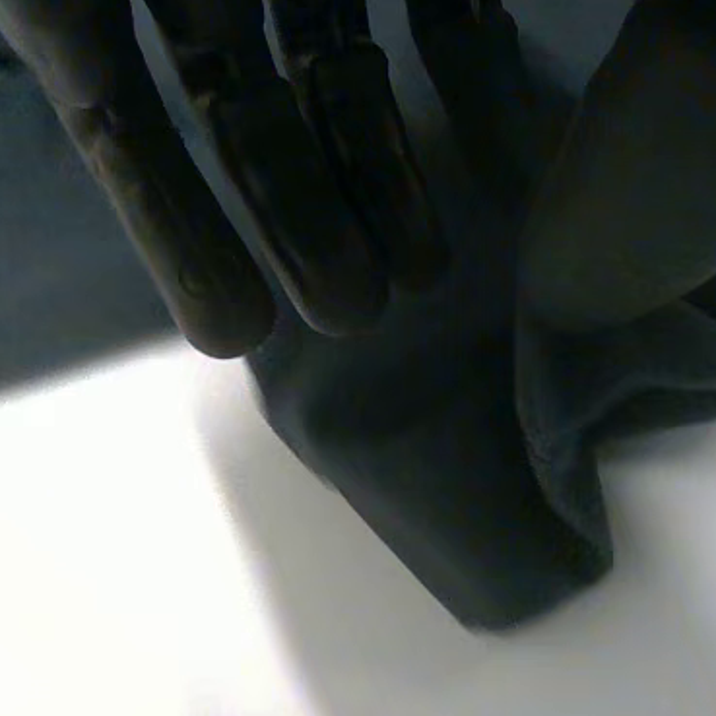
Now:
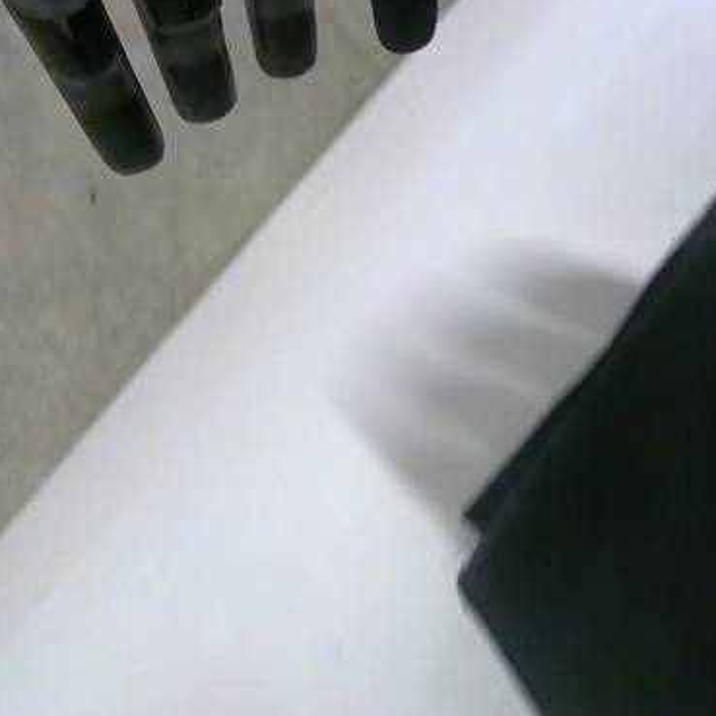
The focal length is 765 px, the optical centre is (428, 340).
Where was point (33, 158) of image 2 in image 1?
out of view
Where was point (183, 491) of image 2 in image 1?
out of view
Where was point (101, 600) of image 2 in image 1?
out of view
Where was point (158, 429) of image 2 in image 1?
out of view
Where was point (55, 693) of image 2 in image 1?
out of view
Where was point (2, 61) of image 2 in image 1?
out of view
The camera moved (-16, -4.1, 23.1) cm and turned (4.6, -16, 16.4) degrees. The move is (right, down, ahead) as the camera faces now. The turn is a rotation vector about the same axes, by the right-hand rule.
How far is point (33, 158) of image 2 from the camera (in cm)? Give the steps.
Same point in image 1: out of view, so can't triangulate
Depth ≈ 49.1 cm
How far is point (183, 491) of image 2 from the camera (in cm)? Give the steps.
Same point in image 1: out of view, so can't triangulate
Depth ≈ 38.6 cm
